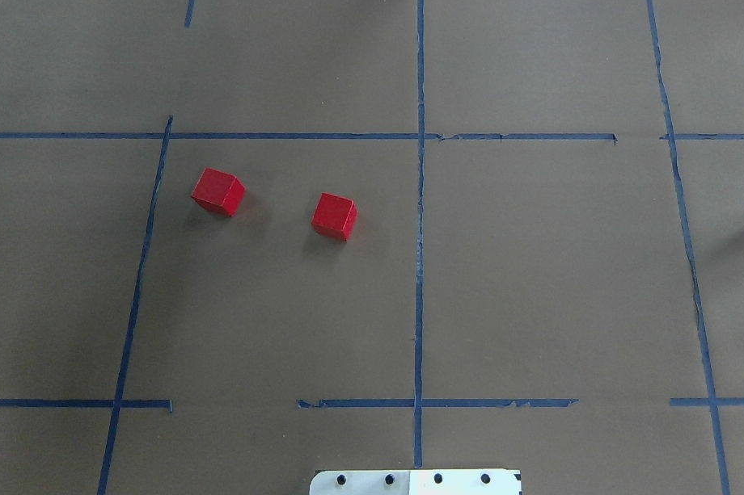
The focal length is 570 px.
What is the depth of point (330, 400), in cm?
75.7
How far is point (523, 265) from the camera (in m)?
0.825
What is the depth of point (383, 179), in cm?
87.0
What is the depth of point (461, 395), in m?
0.761
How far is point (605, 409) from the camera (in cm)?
75.7
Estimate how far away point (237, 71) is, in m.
0.936
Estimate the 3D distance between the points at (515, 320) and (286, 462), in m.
0.355
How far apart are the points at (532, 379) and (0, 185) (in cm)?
84.0
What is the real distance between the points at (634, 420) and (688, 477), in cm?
9.2
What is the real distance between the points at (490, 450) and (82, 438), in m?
0.530
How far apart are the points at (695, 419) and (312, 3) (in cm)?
87.8
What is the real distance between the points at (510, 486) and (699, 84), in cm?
68.9
